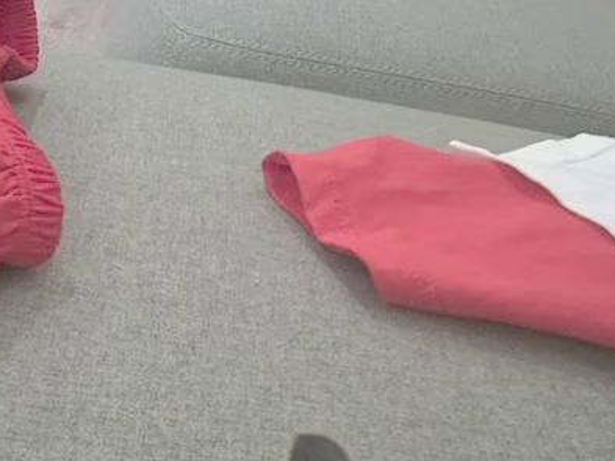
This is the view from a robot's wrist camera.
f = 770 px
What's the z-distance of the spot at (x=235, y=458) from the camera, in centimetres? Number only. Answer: 18.6
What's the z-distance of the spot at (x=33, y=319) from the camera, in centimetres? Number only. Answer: 20.8
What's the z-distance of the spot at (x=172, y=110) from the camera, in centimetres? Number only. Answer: 35.8
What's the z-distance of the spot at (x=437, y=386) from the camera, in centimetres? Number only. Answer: 22.8
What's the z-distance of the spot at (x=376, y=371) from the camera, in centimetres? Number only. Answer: 22.7
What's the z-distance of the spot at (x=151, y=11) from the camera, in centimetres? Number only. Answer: 63.8
